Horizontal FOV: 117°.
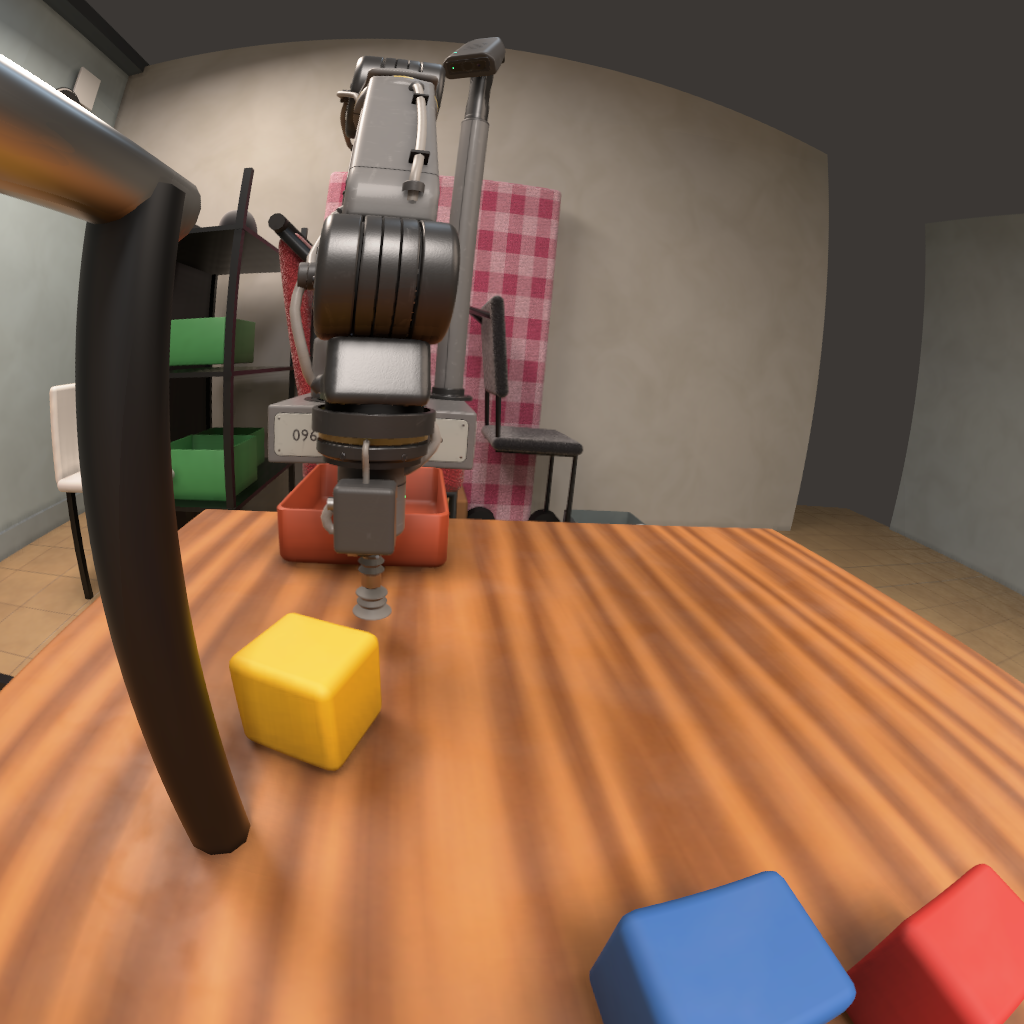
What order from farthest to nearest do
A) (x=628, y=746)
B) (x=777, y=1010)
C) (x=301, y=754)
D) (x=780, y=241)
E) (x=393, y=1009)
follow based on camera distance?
(x=780, y=241) > (x=628, y=746) > (x=301, y=754) > (x=393, y=1009) > (x=777, y=1010)

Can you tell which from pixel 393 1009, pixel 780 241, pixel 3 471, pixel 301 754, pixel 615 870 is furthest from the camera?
pixel 780 241

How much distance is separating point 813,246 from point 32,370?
5.022 m

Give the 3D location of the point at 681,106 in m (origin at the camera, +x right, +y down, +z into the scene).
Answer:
(1.103, -2.639, 2.371)

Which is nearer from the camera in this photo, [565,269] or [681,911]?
[681,911]

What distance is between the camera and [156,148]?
191.9 centimetres

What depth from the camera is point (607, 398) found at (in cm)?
288.9

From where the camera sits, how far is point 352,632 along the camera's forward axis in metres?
0.223

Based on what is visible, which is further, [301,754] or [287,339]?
[287,339]

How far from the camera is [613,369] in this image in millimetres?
2843

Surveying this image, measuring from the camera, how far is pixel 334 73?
200.7 centimetres

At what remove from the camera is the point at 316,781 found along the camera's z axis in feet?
0.613

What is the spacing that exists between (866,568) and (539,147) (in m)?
3.331

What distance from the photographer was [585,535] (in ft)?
1.816

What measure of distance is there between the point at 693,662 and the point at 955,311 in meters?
4.891

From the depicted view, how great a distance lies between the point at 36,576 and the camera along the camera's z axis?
5.059ft

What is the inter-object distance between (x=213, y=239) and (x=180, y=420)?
96.7 cm

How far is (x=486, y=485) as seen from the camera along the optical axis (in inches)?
107.36

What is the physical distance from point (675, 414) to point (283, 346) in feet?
7.795

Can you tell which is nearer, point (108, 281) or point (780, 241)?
point (108, 281)

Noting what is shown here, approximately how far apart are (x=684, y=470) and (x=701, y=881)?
3.173m

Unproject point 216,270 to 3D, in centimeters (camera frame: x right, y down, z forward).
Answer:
(-150.8, -123.2, 203.7)

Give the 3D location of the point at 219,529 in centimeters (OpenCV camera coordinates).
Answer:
(-30.3, 1.8, 45.8)
